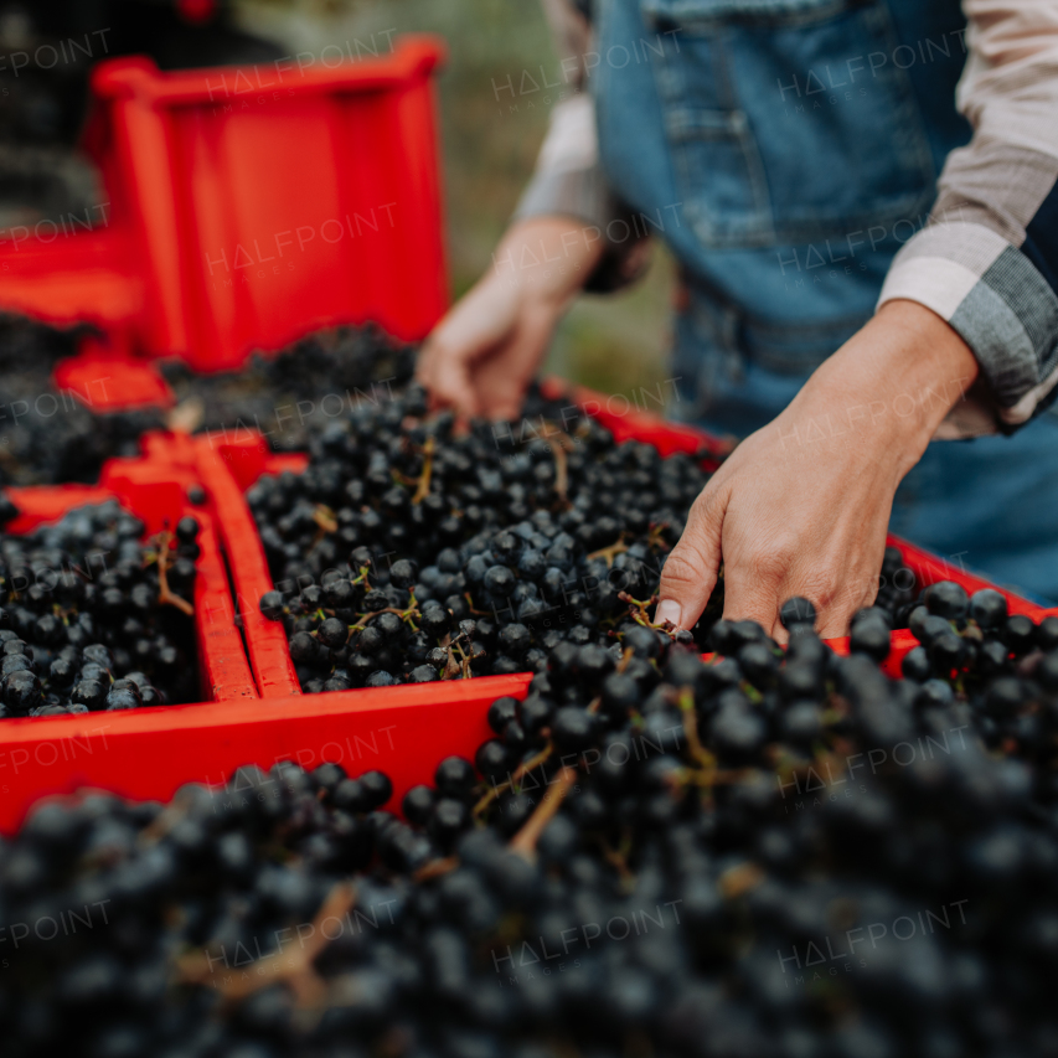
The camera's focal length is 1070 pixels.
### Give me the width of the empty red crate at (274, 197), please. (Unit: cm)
35.8 cm or so.

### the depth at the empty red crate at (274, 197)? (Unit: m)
Estimated at 1.154 m.

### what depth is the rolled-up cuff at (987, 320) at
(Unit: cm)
52.9 cm or so.

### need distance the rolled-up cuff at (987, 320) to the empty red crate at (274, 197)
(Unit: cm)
82.3 cm

